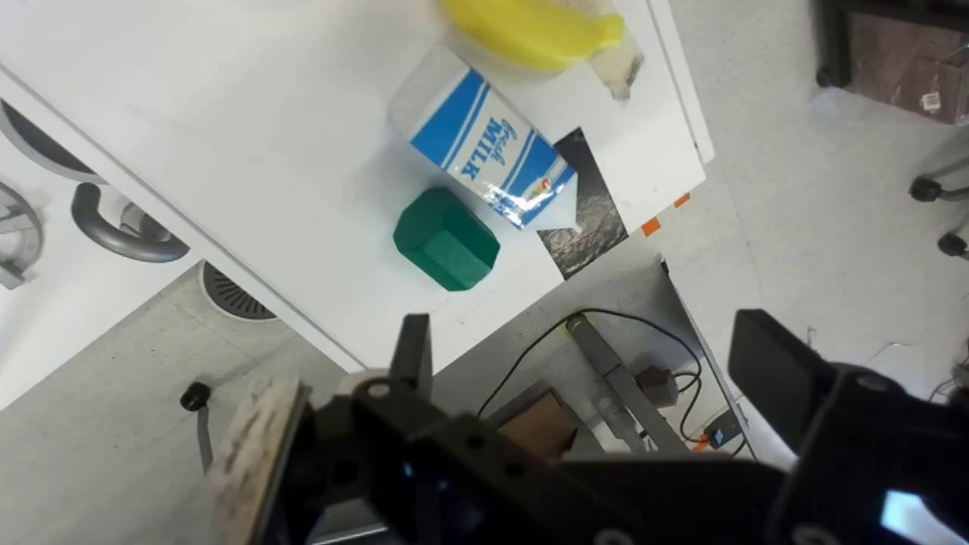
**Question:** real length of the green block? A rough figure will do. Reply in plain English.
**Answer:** Approximately 5 cm.

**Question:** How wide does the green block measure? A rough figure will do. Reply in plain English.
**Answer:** About 4 cm, judging by the image.

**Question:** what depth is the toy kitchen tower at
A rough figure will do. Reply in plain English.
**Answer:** Around 25 cm.

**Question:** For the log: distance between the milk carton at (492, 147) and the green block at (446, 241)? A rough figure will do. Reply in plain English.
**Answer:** roughly 5 cm

